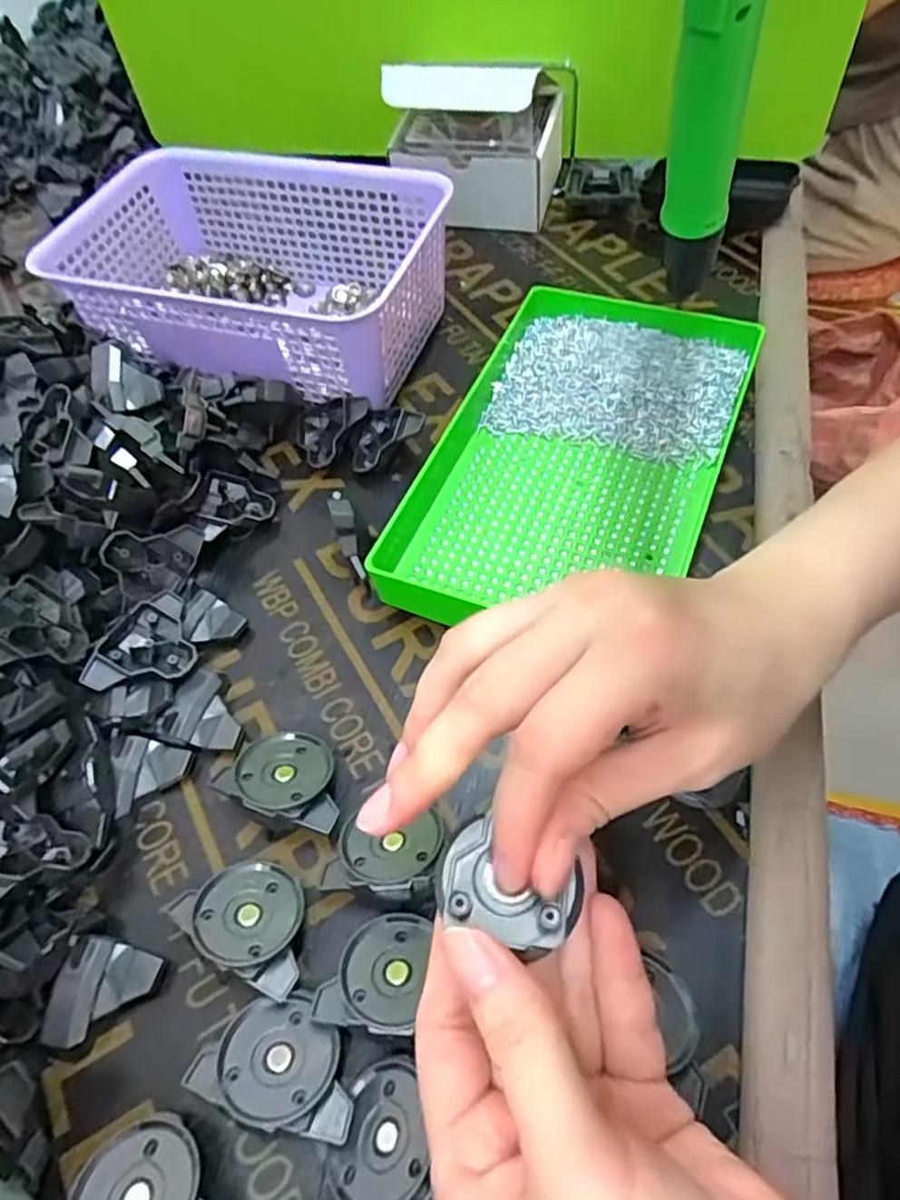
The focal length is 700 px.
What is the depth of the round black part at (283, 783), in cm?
31.3
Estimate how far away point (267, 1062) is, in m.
0.242
